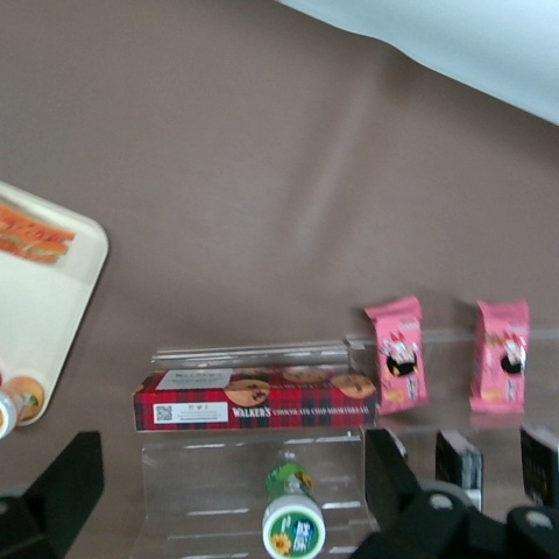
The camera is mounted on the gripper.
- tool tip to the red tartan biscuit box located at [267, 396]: 0.291 meters
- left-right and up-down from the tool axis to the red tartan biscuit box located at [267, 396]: right: 0.009 meters / down: 0.097 meters
